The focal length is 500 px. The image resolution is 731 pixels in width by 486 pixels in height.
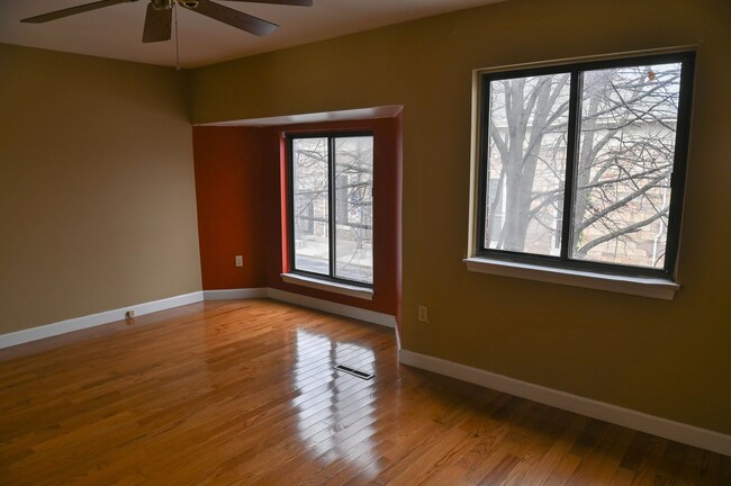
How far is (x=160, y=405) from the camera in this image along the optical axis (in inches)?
122

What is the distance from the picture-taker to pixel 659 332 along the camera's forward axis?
267 cm

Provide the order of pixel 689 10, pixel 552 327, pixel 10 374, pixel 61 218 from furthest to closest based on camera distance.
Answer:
pixel 61 218
pixel 10 374
pixel 552 327
pixel 689 10

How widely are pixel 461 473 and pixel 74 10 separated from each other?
2791 millimetres

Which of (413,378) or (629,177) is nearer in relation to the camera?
(629,177)

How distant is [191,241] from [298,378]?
2475 mm

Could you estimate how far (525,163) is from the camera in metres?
3.13

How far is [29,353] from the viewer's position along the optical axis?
3941 mm

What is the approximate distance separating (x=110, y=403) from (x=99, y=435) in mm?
399

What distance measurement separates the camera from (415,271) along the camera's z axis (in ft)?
11.8

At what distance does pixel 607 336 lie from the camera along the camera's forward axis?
2.83 metres

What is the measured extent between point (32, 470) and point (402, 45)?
3.27 meters

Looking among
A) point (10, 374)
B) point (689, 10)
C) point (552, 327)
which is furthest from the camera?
point (10, 374)

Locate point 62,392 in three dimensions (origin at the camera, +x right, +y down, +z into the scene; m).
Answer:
(-2.00, 0.99, 3.29)

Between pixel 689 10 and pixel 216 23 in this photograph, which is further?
pixel 216 23

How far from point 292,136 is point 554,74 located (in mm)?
2914

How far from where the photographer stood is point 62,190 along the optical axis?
4.31m

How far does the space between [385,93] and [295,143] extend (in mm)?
1847

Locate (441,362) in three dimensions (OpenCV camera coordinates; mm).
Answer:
(539, 850, 3539)

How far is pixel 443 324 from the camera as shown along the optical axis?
3498 mm

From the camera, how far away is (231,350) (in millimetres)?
3994

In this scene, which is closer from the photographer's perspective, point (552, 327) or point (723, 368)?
point (723, 368)

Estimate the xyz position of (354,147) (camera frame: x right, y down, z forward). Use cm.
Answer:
(-10, -90, 470)
